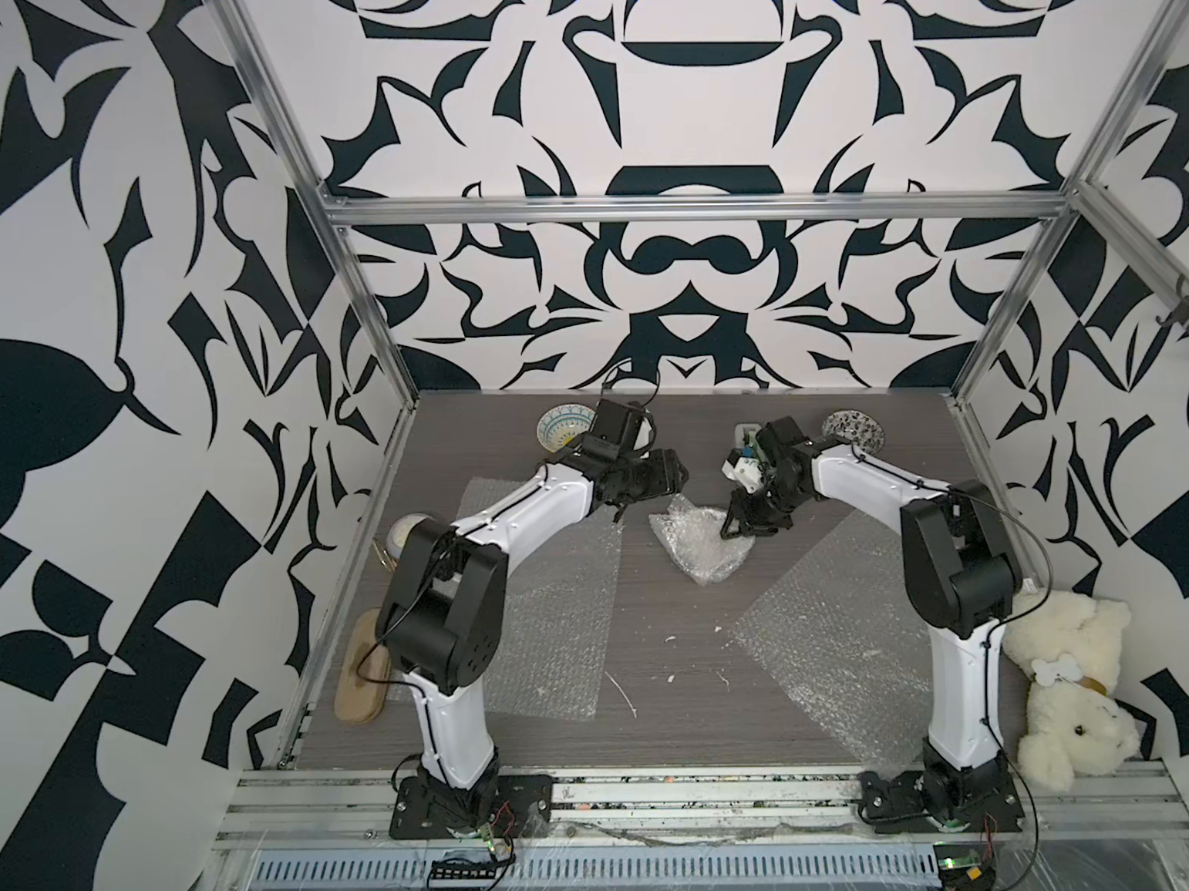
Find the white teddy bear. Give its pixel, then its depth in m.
(1045, 634), 0.831 m
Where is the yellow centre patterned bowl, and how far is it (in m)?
(558, 425), 1.133 m
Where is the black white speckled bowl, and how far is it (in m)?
(857, 427), 1.133 m
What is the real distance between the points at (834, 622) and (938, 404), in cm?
57.4
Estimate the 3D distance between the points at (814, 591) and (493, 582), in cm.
60.6
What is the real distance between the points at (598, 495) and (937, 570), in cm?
37.0
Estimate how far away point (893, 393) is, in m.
1.26
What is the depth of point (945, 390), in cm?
127.0
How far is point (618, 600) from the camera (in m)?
0.93
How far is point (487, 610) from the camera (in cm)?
49.0
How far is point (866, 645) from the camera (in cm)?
88.6
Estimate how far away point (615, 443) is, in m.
0.74
